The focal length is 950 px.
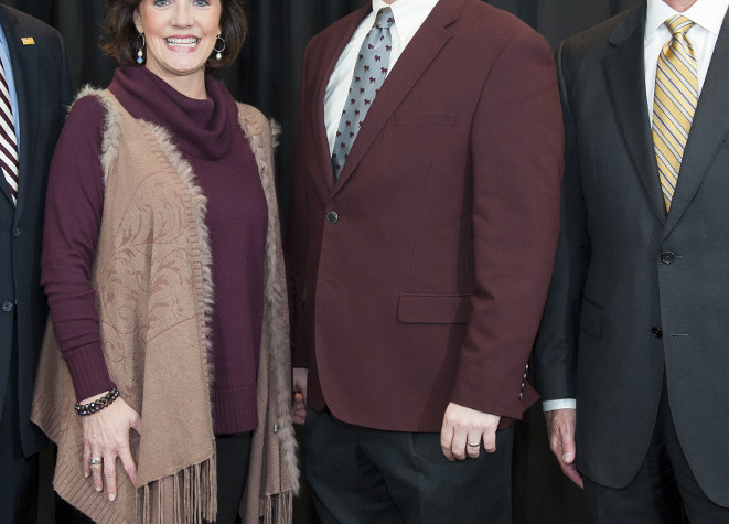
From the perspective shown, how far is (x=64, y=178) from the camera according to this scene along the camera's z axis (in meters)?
1.89

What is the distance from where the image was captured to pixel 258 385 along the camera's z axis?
2.12 m

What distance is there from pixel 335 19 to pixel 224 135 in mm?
1033

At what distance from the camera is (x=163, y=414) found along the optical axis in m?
1.91

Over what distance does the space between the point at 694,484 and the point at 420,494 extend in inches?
21.0

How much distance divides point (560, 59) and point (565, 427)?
0.84 meters

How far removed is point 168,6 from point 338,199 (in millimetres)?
584

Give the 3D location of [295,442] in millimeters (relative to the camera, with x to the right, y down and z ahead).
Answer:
(-163, 420, 2231)

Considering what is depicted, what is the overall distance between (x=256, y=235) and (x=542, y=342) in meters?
0.66

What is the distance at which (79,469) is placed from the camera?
1.96 meters

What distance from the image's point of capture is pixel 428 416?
1.92 meters

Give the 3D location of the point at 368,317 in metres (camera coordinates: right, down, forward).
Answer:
(0.01, 0.11, 1.94)

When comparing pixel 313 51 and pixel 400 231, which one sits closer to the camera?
pixel 400 231

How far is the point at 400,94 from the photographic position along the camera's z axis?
1.92 metres

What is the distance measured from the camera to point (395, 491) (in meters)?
2.00

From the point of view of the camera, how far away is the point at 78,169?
1896mm

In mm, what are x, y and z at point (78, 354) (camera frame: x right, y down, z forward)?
(-562, 182, 1863)

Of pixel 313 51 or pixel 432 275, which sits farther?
pixel 313 51

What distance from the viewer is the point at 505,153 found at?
185 centimetres

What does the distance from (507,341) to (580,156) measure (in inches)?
18.6
